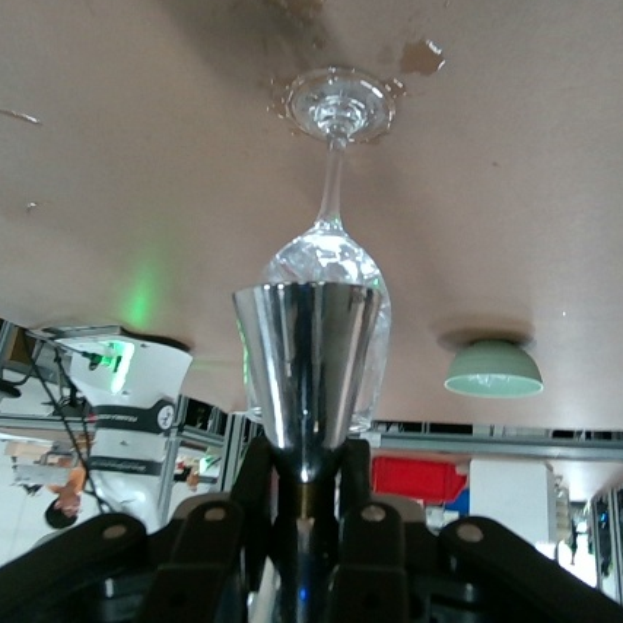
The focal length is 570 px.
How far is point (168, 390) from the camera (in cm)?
91.8
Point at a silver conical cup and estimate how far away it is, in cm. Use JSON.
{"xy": [304, 330], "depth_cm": 14.3}
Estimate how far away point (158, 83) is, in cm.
35.2
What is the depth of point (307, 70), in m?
0.330
